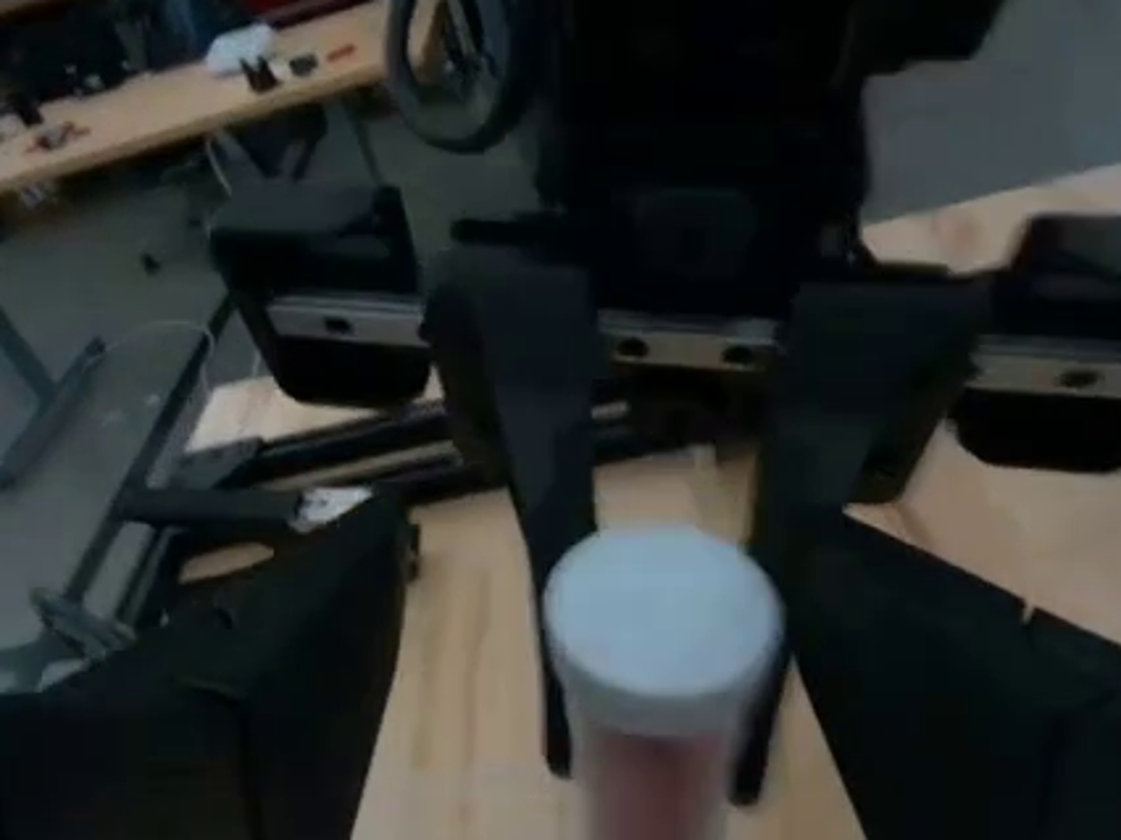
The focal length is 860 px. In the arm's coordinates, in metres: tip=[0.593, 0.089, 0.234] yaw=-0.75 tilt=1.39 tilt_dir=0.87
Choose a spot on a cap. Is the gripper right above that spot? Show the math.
Cap: at (659, 630)
Going straight down, the gripper lands at: (611, 544)
Gap right in the picture ≈ 0.004 m
Gap up in the picture ≈ -0.013 m
Picture right, in the arm's axes = (cos(yaw), sin(yaw)) = (cos(-0.75), sin(-0.75)) = (0.732, -0.682)
Picture up, in the arm's axes = (-sin(yaw), cos(yaw)) = (0.682, 0.732)
Move = gap right * picture right + gap up * picture up = 0.004 * (0.732, -0.682) + (-0.013) * (0.682, 0.732) = (-0.006, -0.012) m
New position = tip + move = (0.593, 0.089) + (-0.006, -0.012) = (0.587, 0.077) m
Length of the move = sqrt((-0.006)^2 + (-0.012)^2) = 0.013 m
Lined up (within 0.02 m)? 0.013 < 0.02, so yes
